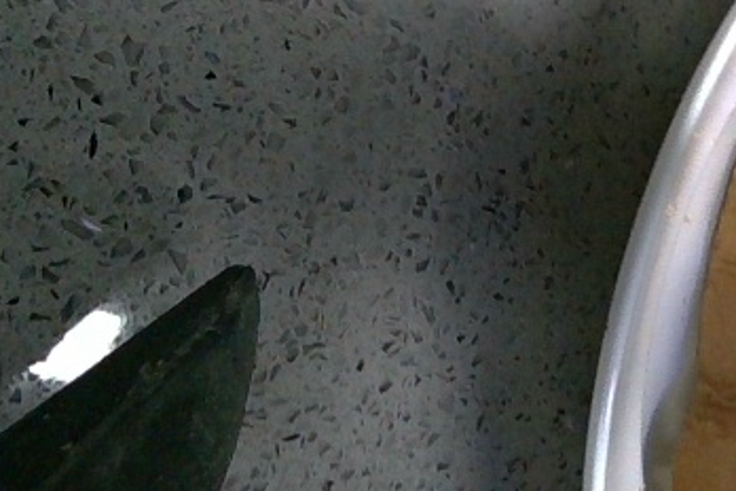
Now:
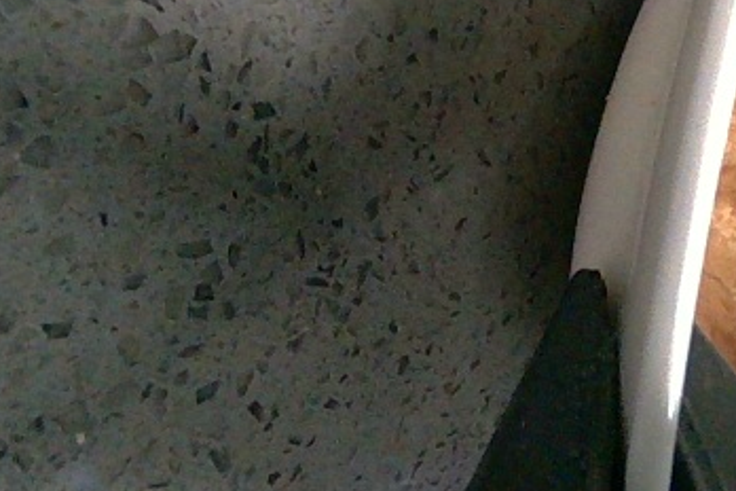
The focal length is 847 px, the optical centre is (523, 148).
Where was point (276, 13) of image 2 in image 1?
[466, 32]
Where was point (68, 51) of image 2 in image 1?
[359, 48]
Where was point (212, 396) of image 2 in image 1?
[427, 271]
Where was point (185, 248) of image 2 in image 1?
[413, 171]
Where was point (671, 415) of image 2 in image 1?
moved
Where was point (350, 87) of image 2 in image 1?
[511, 81]
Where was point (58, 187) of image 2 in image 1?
[351, 123]
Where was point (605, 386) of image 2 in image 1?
on the gripper
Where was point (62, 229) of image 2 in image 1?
[352, 147]
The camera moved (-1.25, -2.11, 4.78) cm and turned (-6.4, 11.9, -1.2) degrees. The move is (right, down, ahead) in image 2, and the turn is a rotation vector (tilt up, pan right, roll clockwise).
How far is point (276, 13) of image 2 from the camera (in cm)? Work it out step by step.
Same point in image 1: (466, 32)
Lens distortion: small
Without the rotation = (466, 32) rotated by (6.4, -11.9, 1.2) degrees = (284, -76)
Disparity in y = -76 − 13 = -89 px
Pixels from centre = -76 − 148 = -224 px
Depth = (focal length × move down − pixels from centre × move ahead) / disparity = (847 × (-2.11) − (-224) × 4.78) / (-89) = (-1787.17 − (-1070.72)) / (-89) = -716.45 / (-89) = 8.1 cm
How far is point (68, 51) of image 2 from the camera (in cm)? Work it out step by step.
Same point in image 1: (359, 48)
Lens distortion: small
Without the rotation = (359, 48) rotated by (6.4, -11.9, 1.2) degrees = (164, -66)
Disparity in y = -66 − 51 = -117 px
Pixels from centre = -66 − 148 = -214 px
Depth = (focal length × move down − pixels from centre × move ahead) / disparity = (847 × (-2.11) − (-214) × 4.78) / (-117) = (-1787.17 − (-1022.92)) / (-117) = -764.25 / (-117) = 6.5 cm
